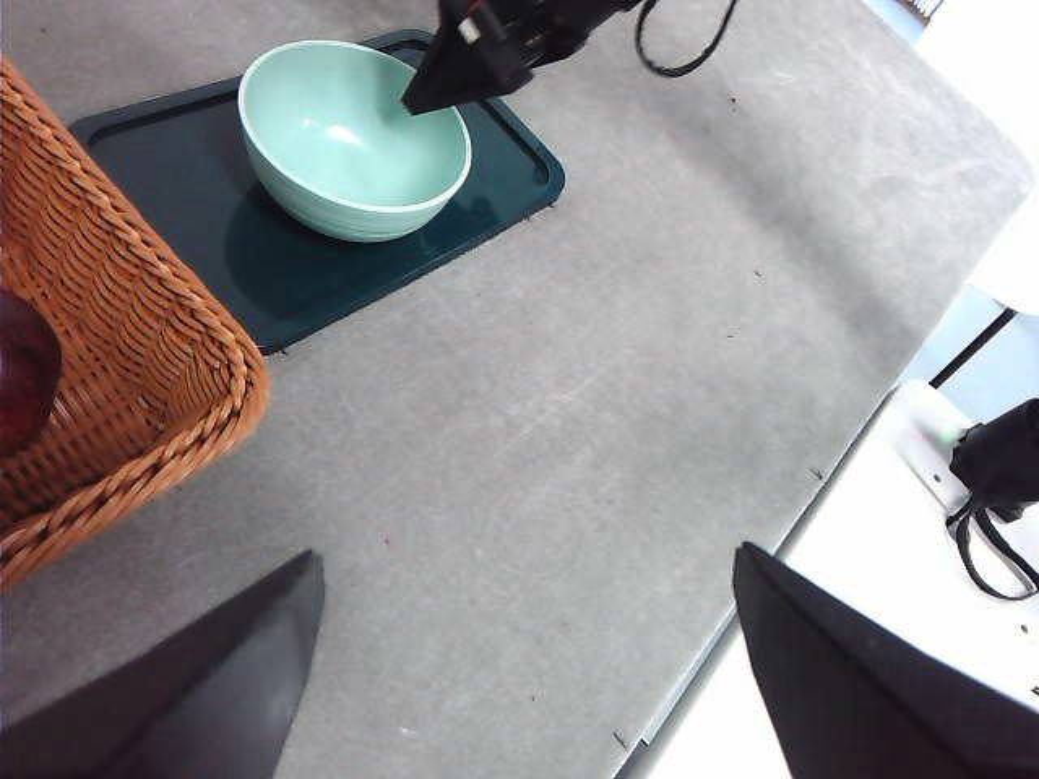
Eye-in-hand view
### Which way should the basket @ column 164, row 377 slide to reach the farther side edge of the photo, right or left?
Right.

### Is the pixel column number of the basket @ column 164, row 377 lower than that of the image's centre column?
Yes.

